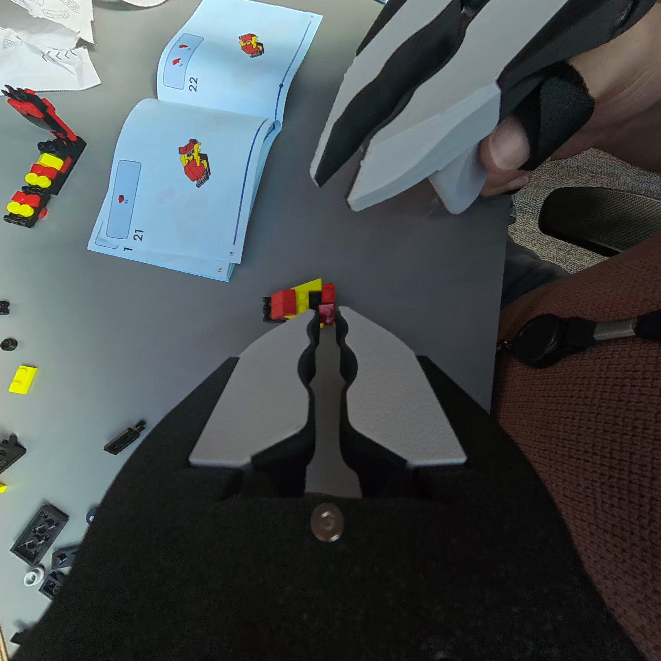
**Question:** Guess how far the point at (243, 415) is from the lens. I need it in cm. Digits only.
**Answer:** 7.4

**Question:** The point at (555, 171) is it farther from camera than the point at (393, 200)? Return a boolean.
**Answer:** true

**Question:** Give the depth of the point at (381, 312) relative to the camera. I need it in cm. Digits only.
**Answer:** 18.8

**Question:** Seen from the camera, which is farther off, the point at (466, 360) or the point at (635, 47)?
**Answer:** point at (466, 360)

**Question:** Depth to the point at (327, 492), please. I need it in cm. Digits only.
**Answer:** 16.2

